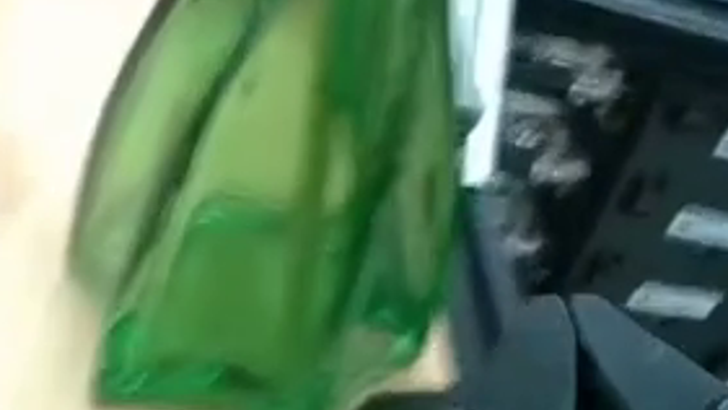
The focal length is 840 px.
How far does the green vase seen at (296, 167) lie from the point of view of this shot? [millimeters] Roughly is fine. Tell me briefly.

The green vase seen at (296, 167) sits about 128 millimeters away.

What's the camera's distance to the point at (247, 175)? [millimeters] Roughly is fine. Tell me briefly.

That's 129 millimeters.

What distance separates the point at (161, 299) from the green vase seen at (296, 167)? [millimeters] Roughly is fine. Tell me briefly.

About 30 millimeters.

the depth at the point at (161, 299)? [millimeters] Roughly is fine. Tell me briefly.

135 millimeters, roughly.

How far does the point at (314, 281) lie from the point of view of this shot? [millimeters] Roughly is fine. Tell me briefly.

The depth is 133 millimeters.

